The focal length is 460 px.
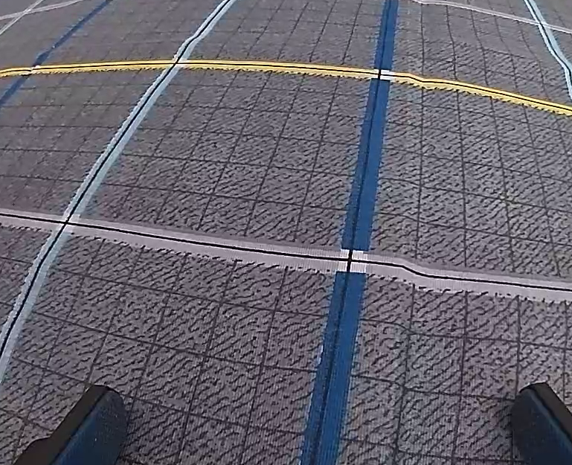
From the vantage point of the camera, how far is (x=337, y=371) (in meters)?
0.117

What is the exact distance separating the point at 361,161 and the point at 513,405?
4.00 inches

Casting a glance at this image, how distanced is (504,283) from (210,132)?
0.417 feet

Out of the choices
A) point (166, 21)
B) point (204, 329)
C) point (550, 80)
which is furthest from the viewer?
point (166, 21)

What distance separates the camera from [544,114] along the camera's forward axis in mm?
185

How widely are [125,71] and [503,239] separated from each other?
0.662ft

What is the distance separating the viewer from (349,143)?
17.5cm

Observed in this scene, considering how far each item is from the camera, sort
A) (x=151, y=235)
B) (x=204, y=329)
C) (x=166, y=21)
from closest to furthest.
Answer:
(x=204, y=329) → (x=151, y=235) → (x=166, y=21)

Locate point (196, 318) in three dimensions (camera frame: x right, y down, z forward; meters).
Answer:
(-0.026, 0.025, 0.131)

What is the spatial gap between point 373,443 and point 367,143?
0.369ft

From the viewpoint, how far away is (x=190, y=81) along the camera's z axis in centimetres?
21.3

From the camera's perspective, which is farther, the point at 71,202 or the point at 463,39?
the point at 463,39

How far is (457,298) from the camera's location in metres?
0.128

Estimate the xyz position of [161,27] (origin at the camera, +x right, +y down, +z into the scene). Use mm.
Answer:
(-79, -128, 259)

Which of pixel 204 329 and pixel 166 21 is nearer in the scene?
pixel 204 329

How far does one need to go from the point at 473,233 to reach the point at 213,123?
113 millimetres

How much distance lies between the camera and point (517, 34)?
0.239 metres

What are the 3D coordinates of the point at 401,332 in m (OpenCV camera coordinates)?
(0.032, 0.028, 0.123)

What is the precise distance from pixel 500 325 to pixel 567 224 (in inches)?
2.19

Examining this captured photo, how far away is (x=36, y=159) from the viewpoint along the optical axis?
0.187m

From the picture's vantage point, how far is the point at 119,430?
104mm

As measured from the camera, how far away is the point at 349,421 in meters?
0.108

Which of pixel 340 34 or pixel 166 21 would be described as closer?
pixel 340 34
